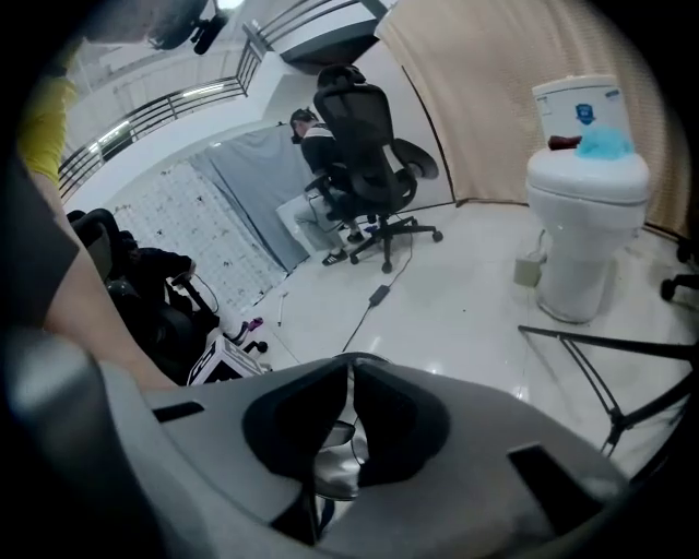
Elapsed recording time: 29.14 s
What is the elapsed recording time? 29.14 s
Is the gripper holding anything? No, there doesn't appear to be anything held in the gripper.
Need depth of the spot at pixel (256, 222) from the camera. 1.549 m
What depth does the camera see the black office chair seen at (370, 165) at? 0.710 m
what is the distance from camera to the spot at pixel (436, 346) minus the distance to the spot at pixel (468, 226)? -0.434 m
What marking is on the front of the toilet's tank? A blue shield-like emblem
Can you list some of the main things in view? Toilet, office chairs, curtains, railing, people, cable
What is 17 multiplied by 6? 102
